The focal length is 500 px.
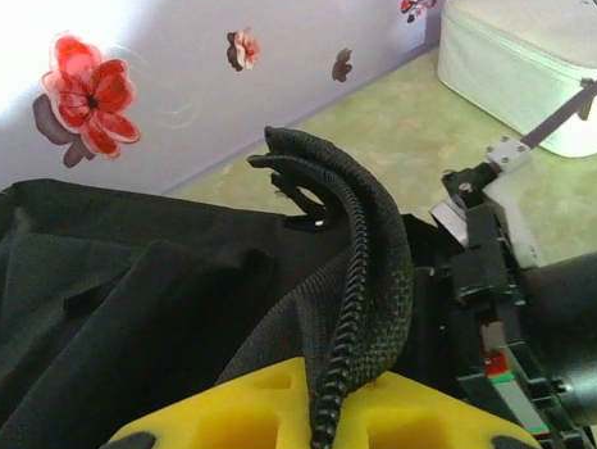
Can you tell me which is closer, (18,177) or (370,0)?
(18,177)

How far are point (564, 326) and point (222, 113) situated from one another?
431 mm

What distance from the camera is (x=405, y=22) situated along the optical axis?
0.626m

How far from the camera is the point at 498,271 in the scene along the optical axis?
160 millimetres

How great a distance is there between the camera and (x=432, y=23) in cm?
65.9

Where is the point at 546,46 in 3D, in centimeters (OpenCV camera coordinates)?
(22.6, -16.1, 44.0)

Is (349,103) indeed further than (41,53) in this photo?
Yes

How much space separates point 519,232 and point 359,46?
43.7cm

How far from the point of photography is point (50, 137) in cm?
43.3

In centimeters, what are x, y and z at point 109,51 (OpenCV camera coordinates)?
(-16.1, -14.7, 42.5)

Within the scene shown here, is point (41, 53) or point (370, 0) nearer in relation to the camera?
point (41, 53)

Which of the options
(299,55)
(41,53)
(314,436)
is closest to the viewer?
(314,436)

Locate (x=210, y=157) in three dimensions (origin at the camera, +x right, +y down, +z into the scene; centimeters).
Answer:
(-9.5, -7.3, 54.6)

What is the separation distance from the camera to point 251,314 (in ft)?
1.076

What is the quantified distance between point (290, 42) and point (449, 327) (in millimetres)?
438

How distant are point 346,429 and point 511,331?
0.098m

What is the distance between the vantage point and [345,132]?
0.543 meters

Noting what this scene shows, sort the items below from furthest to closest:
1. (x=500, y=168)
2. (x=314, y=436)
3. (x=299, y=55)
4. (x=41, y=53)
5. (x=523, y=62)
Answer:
(x=299, y=55) > (x=523, y=62) > (x=41, y=53) > (x=500, y=168) > (x=314, y=436)

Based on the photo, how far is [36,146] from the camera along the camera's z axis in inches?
16.94

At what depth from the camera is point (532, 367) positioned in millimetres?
149

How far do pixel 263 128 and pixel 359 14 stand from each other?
0.175m

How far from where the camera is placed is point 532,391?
0.509 ft

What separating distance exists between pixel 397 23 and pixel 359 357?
61.4 centimetres
